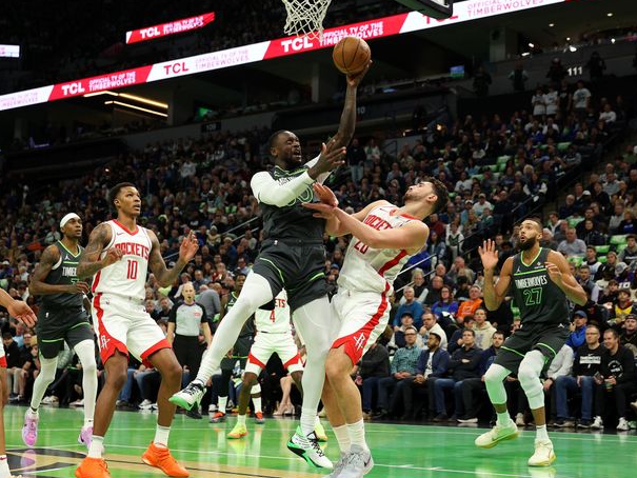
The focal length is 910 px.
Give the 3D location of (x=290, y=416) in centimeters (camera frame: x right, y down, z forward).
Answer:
(-45, 279, 1432)

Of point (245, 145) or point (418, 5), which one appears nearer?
point (418, 5)

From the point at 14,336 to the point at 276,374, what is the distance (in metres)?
7.23

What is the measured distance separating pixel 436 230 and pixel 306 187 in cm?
1258

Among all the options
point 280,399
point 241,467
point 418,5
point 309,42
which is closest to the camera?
point 241,467

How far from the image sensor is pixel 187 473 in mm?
6912

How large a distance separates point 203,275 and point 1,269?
9625mm

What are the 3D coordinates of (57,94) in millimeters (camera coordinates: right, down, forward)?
(-10650, -5906, 36913)

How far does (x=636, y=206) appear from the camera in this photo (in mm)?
16539

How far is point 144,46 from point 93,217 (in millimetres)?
11799

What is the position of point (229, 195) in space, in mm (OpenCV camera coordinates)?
(-2564, -1252, 26040)

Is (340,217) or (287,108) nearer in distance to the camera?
(340,217)

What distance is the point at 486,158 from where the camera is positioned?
22.0 metres

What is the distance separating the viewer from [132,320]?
23.4ft

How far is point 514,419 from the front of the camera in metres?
13.0

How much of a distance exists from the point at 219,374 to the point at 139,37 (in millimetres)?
26352

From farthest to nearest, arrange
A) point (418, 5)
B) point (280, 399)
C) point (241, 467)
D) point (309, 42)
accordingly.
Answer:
point (309, 42)
point (280, 399)
point (418, 5)
point (241, 467)

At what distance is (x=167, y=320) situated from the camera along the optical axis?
1650 cm

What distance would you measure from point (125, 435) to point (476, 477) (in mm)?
4840

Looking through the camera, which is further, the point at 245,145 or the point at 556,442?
the point at 245,145

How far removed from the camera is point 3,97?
38.7 meters

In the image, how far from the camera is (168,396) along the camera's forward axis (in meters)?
7.08

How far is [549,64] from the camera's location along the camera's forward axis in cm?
2733
